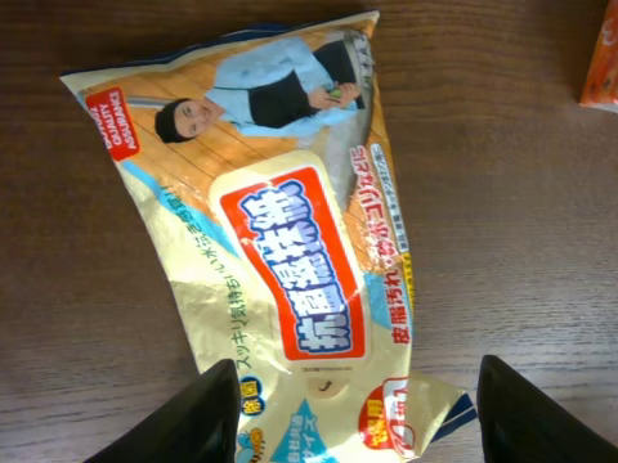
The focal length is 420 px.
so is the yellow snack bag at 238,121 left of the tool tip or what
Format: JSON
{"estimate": true}
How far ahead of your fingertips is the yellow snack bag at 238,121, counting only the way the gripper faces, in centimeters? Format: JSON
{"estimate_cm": 9.7}
